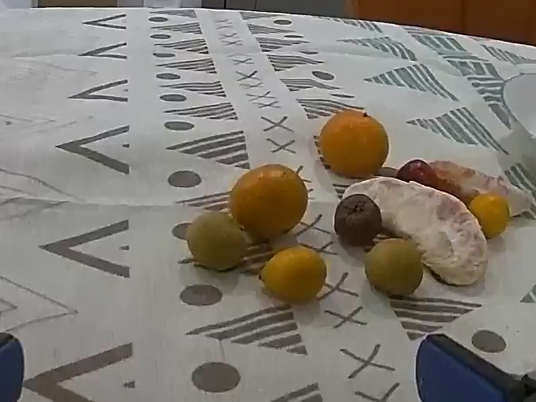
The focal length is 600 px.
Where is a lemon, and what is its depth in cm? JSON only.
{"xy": [292, 275], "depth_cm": 25.9}
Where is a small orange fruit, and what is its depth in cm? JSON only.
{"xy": [489, 210], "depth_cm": 30.8}
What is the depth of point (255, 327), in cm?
25.0
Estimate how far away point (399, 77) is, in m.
0.486
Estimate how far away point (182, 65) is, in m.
0.472
